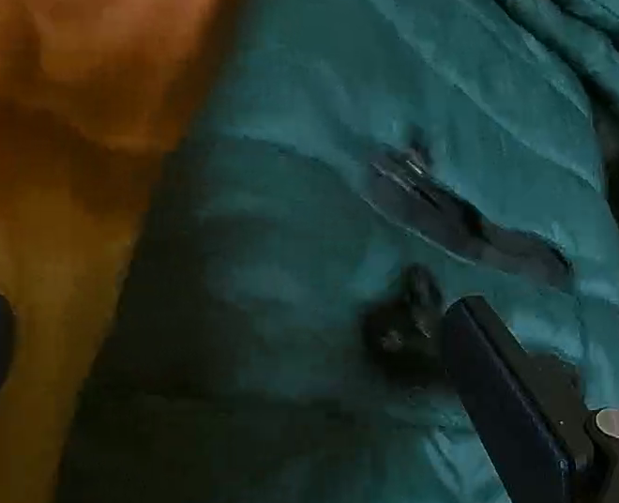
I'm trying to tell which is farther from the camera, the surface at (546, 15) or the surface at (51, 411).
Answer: The surface at (546, 15).
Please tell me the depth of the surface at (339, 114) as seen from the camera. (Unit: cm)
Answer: 12.4 cm.
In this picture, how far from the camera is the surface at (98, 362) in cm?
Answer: 9.5 cm.
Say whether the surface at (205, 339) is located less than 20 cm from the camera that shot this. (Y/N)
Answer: Y.
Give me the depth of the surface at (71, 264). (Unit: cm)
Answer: 11.6 cm.
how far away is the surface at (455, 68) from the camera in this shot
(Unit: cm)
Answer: 17.5 cm.
